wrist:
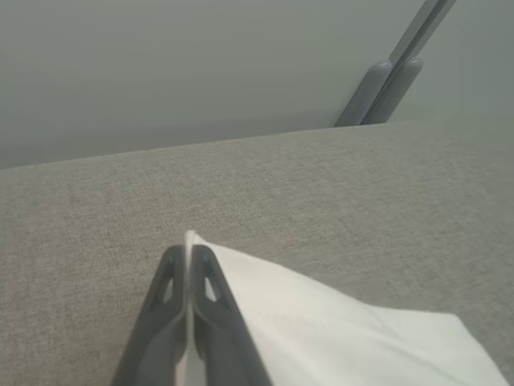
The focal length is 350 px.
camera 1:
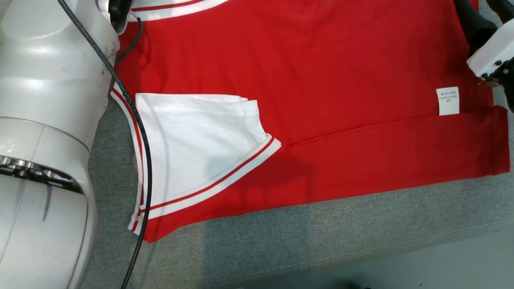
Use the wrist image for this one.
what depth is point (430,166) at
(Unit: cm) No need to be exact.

roughly 23 centimetres

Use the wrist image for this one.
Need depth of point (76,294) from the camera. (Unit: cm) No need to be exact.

roughly 11 centimetres

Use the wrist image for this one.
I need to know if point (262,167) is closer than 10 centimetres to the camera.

nope

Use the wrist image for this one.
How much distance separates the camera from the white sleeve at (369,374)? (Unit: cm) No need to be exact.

roughly 13 centimetres

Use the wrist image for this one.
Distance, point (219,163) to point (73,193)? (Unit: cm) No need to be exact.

roughly 7 centimetres

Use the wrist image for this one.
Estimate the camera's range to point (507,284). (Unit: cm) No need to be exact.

roughly 18 centimetres

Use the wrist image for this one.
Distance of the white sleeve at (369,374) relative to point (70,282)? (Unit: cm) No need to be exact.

roughly 11 centimetres

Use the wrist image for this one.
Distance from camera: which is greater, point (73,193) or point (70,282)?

point (73,193)

